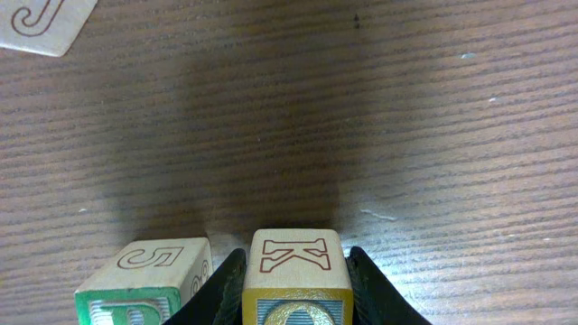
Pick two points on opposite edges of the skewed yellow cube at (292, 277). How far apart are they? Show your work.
Physical size ≈ 2.7 cm
Edges: (246, 277), (348, 277)
Apparent size = 348 - 246 = 102 px
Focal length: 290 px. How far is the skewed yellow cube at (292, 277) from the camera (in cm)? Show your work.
Distance = focal length * physical size / apparent size = 290 * 2.7 / 102 = 7.7 cm
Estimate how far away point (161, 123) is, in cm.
10.1
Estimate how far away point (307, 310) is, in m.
0.074
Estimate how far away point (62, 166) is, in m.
0.104
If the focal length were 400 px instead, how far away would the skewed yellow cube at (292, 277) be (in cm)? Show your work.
Distance = focal length * physical size / apparent size = 400 * 2.7 / 102 = 10.6 cm
